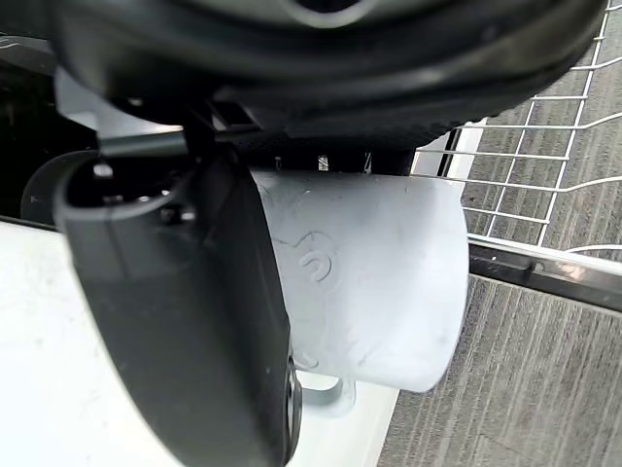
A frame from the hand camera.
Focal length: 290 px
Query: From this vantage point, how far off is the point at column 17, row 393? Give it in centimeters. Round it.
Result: 13 cm
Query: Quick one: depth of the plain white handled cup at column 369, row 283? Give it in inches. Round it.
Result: 3 in
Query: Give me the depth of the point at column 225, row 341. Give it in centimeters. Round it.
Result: 6 cm
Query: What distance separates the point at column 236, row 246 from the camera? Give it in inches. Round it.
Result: 2 in
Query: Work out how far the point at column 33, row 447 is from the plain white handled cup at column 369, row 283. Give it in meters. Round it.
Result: 0.18 m
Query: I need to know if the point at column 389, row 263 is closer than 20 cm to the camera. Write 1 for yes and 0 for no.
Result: 1
